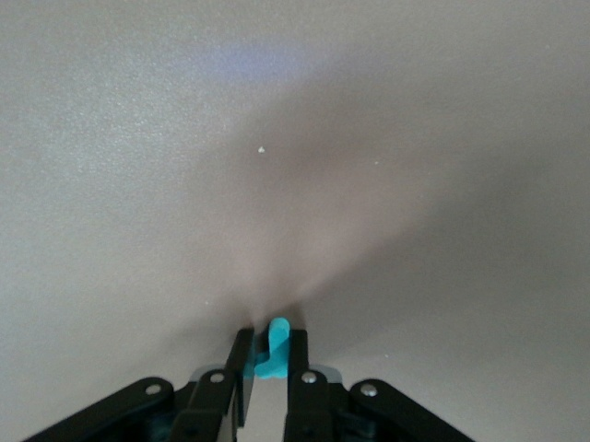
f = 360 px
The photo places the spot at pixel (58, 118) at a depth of 5.2 in.
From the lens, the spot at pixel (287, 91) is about 5.1 in away.
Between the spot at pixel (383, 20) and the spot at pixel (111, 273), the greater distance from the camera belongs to the spot at pixel (111, 273).
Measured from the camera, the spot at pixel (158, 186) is 5.5 in away.
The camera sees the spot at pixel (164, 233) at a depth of 5.7 in.
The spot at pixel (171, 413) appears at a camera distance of 4.2 in.
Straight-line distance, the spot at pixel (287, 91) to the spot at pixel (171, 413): 4.5 in.
